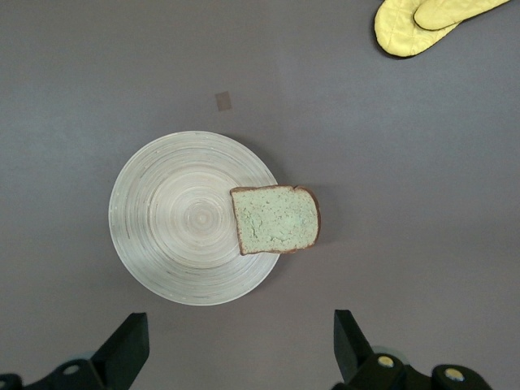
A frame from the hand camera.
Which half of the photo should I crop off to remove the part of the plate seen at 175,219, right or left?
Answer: left
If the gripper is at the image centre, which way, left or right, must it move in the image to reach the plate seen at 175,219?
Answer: left
